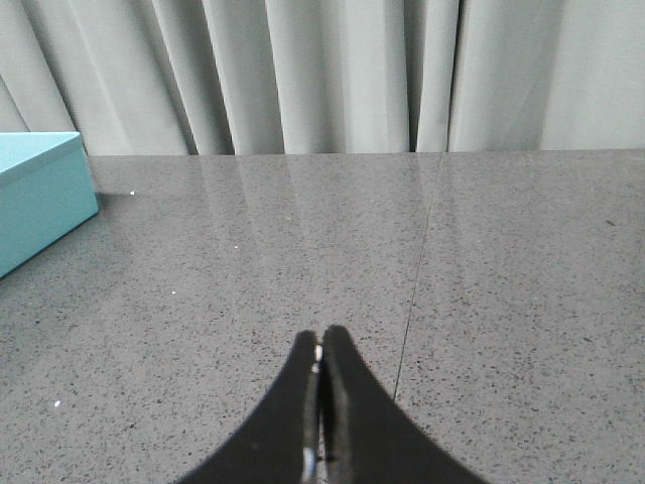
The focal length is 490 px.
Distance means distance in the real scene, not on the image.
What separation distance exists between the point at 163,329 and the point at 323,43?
44.1 cm

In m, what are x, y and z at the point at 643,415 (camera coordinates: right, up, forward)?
(0.188, -0.108, 0.290)

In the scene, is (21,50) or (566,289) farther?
(21,50)

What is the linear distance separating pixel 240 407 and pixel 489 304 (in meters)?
0.20

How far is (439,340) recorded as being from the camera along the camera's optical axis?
0.36 metres

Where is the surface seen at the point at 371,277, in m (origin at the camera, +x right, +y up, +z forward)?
(0.047, -0.042, 0.443)

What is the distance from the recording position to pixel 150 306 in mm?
448

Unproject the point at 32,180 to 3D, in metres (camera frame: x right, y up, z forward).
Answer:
(-0.307, 0.053, 0.537)

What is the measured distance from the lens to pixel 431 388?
1.074 feet

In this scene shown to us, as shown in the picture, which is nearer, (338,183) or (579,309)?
(579,309)

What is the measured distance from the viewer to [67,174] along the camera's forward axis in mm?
579

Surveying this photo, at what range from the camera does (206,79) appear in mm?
751

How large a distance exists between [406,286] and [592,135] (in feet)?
1.24

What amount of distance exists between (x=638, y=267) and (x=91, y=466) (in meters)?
0.43

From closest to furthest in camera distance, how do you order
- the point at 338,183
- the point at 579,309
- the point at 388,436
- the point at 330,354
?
the point at 388,436, the point at 330,354, the point at 579,309, the point at 338,183

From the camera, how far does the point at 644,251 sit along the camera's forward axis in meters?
0.43

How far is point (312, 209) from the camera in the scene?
1.895ft

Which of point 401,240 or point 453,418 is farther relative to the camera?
point 401,240

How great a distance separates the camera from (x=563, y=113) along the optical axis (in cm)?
63.5

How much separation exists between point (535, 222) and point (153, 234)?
411mm

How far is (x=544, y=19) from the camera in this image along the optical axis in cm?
58.9

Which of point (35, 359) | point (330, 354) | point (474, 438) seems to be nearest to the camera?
point (330, 354)

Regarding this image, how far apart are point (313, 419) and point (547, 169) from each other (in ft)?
1.92
